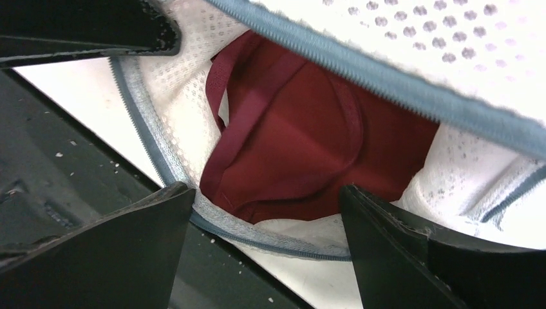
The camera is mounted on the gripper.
[request] what's the gap in depth from point [241, 94] to point [156, 181]
(A) 20 mm
(B) 13 mm
(C) 31 mm
[reply] (C) 31 mm
[request] Which sits in front relative to the camera, point [181, 289] or point [125, 281]?
(A) point [181, 289]
(B) point [125, 281]
[reply] (B) point [125, 281]
[request] What's the depth to point [48, 210]?
(A) 573 mm
(B) 341 mm
(C) 203 mm
(D) 963 mm
[reply] (C) 203 mm
[request] Please report the distance between the lens and point [209, 141].
(A) 297 mm
(B) 151 mm
[reply] (B) 151 mm
[request] Give the depth of point [82, 183] relative to the camera.
(A) 72 mm
(B) 43 mm
(C) 200 mm
(D) 120 mm
[reply] (C) 200 mm
